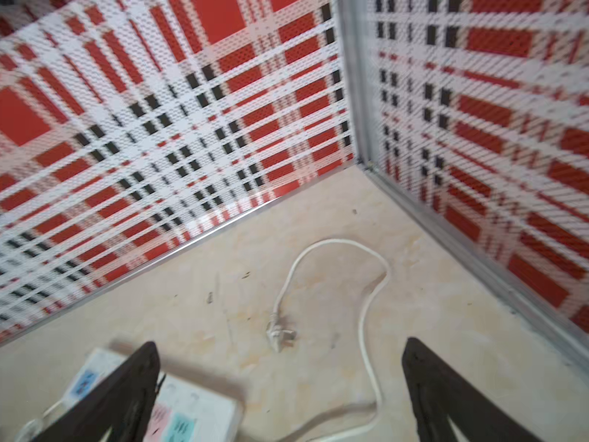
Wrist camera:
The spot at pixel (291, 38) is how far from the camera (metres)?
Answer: approx. 0.440m
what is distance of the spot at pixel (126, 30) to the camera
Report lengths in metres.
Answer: approx. 0.350m
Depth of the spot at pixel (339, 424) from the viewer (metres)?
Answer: approx. 0.286m
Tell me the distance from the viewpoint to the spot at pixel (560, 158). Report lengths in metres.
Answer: approx. 0.269m
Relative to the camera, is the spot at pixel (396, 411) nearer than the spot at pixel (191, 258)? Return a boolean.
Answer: true
